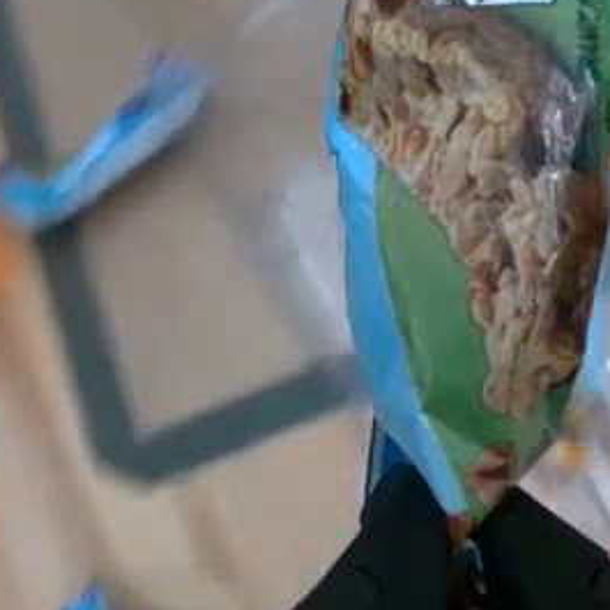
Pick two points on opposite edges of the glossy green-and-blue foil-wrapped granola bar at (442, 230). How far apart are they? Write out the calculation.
Real size ≈ 3.2 cm
Opposite edges: (340, 217), (605, 253)
Size in pixels = √((605 - 340)² + (253 - 217)²) = 267 px
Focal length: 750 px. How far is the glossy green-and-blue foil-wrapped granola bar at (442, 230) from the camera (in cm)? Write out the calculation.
Depth = focal length × real size / size in pixels = 750 × 3.2 / 267 = 9.0 cm
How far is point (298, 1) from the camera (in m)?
0.408
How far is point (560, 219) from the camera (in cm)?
8.3
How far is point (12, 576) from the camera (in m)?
0.349
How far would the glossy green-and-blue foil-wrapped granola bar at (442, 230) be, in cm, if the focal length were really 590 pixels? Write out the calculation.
Depth = focal length × real size / size in pixels = 590 × 3.2 / 267 = 7.1 cm
